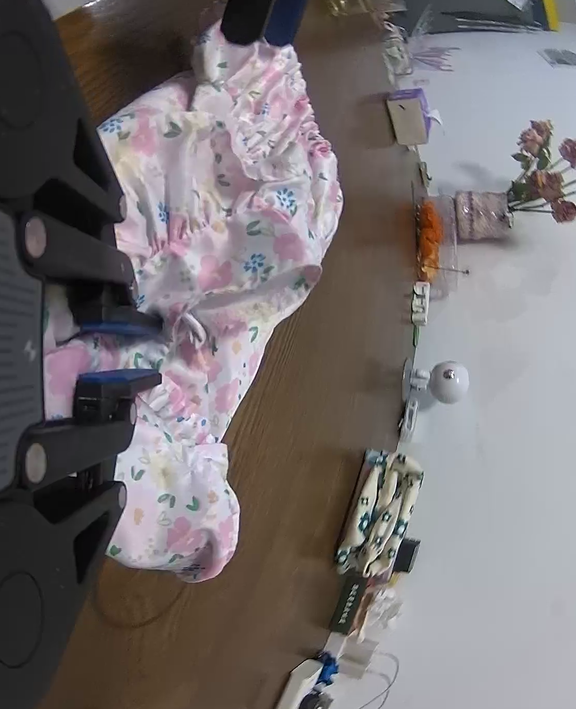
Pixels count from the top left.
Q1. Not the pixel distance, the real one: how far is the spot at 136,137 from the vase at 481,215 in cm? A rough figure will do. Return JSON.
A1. {"value_cm": 97}

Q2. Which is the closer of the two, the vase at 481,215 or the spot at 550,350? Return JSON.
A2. {"value": "spot at 550,350"}

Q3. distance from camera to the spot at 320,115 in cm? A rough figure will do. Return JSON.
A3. {"value_cm": 34}

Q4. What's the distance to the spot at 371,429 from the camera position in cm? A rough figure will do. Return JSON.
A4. {"value_cm": 53}

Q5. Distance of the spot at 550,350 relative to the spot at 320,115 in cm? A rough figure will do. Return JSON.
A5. {"value_cm": 70}

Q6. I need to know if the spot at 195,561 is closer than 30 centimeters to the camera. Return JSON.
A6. {"value": true}

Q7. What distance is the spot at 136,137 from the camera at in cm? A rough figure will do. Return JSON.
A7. {"value_cm": 11}

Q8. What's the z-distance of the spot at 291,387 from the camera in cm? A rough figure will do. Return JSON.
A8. {"value_cm": 30}

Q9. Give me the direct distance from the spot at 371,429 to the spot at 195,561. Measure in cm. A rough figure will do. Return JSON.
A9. {"value_cm": 43}

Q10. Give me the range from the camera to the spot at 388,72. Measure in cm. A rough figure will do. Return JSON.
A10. {"value_cm": 66}

